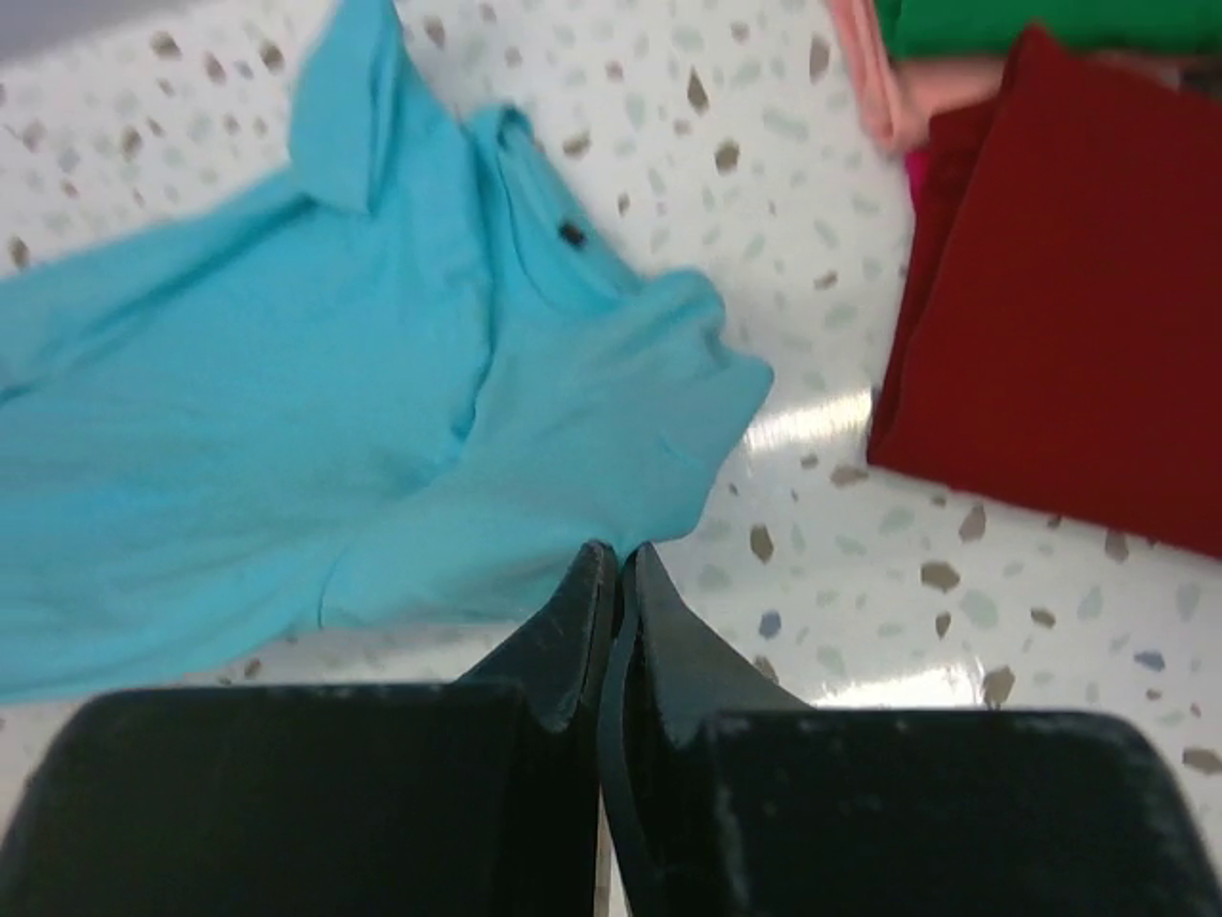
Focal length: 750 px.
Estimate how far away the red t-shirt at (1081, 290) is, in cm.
36.2
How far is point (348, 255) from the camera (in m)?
0.46
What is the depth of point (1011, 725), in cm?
3.3
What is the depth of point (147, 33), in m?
0.50
